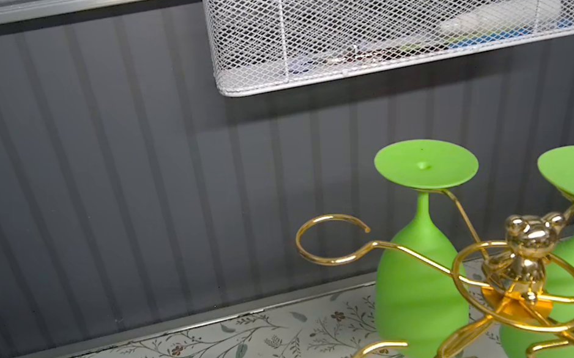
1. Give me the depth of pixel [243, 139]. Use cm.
Close to 56.2 cm.
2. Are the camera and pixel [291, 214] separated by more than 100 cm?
No.
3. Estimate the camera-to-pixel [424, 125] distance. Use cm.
I'd say 62.4 cm.
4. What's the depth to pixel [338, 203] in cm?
Approximately 64.8 cm.
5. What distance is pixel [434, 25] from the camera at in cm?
Somewhere near 44.7 cm.
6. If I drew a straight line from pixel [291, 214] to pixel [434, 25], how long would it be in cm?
About 31.5 cm.
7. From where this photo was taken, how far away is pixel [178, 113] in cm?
52.4 cm.
